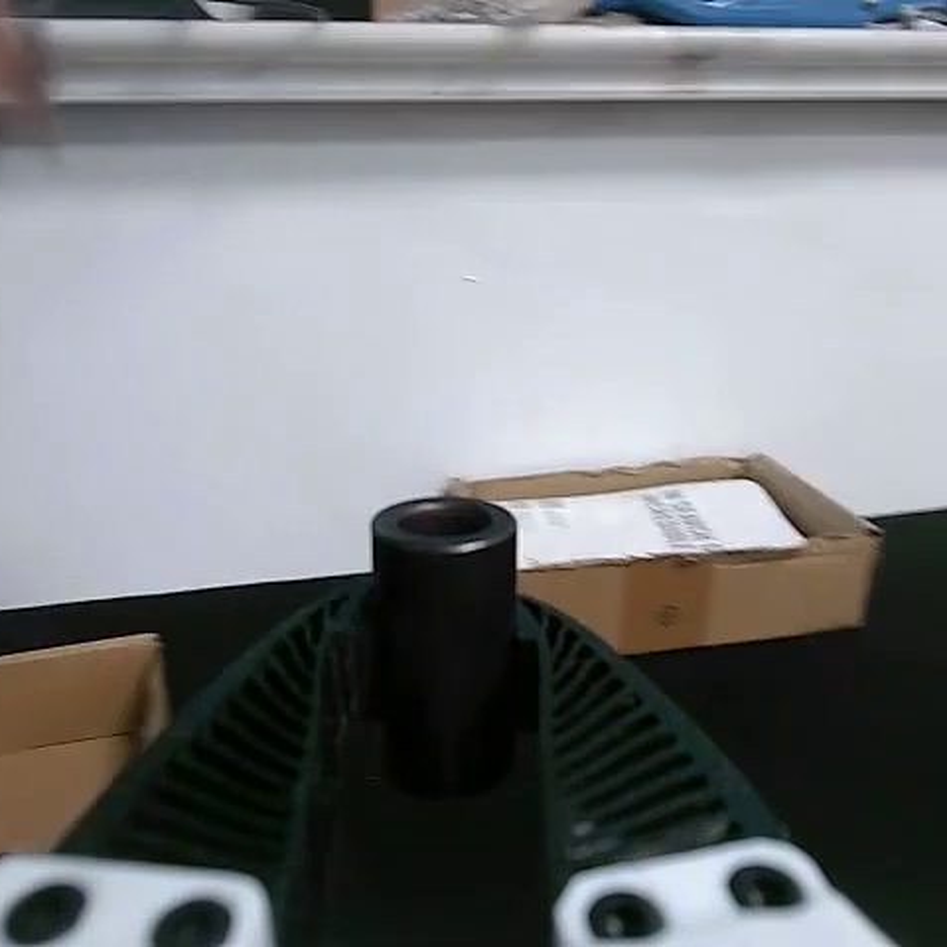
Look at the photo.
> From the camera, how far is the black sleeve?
11.5 centimetres
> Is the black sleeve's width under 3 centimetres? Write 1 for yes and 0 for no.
1
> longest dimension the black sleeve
4.1 centimetres
